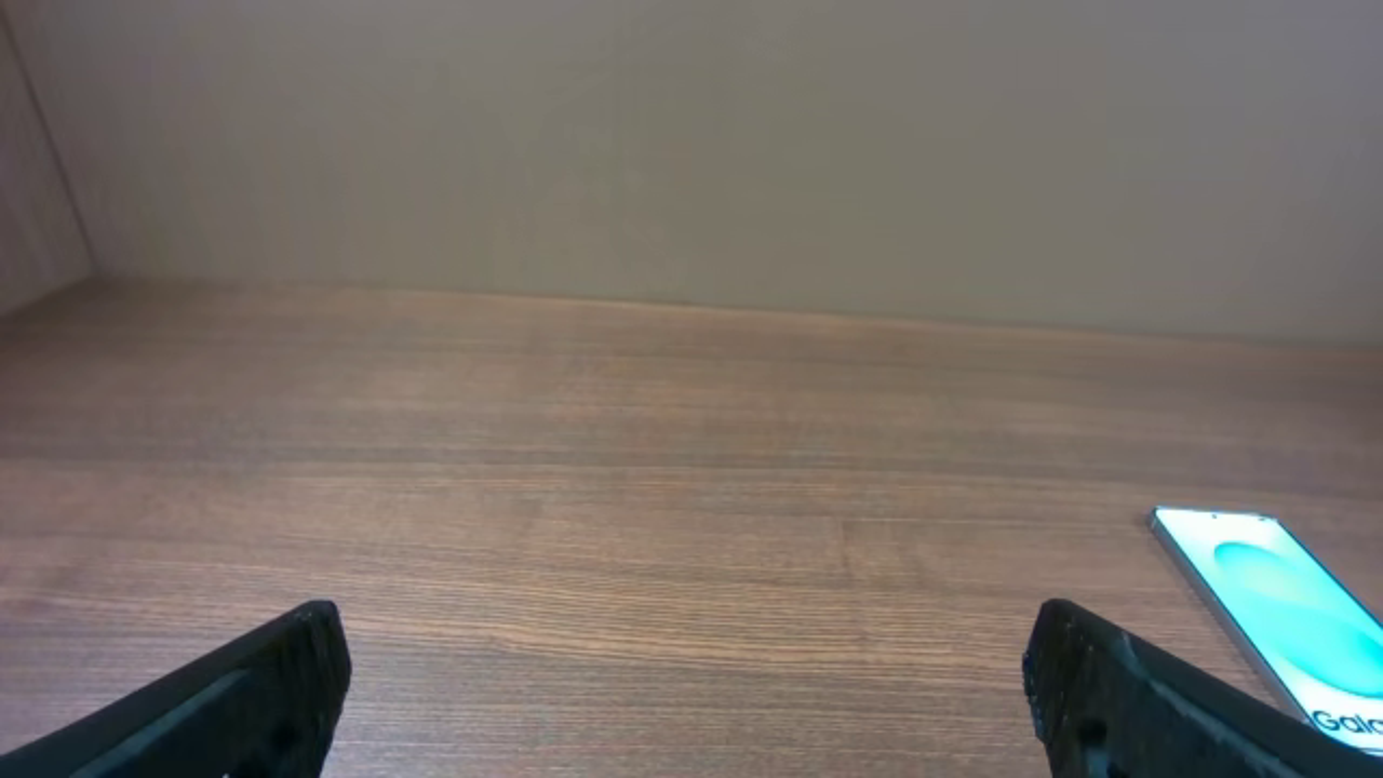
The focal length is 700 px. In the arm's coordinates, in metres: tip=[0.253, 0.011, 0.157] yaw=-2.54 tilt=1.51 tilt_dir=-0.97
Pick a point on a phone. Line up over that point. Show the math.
Phone: at (1304, 629)
Going straight down, the gripper lands: below the image
Error right in the image ≈ 0.294 m
Error up in the image ≈ 0.161 m
Image right, in the arm's axes = (cos(yaw), sin(yaw)) = (cos(-2.54), sin(-2.54)) = (-0.824, -0.566)
Image up, in the arm's axes = (-sin(yaw), cos(yaw)) = (0.566, -0.824)
Move = error right × image right + error up × image up = 0.294 × (-0.824, -0.566) + 0.161 × (0.566, -0.824) = (-0.151, -0.299) m
Target = tip + move = (0.253, 0.011) + (-0.151, -0.299) = (0.102, -0.288) m
Distance to move = √((-0.151)² + (-0.299)²) = 0.335 m
Lined up to begin with (within 0.02 m)? 0.335 ≥ 0.02, so no
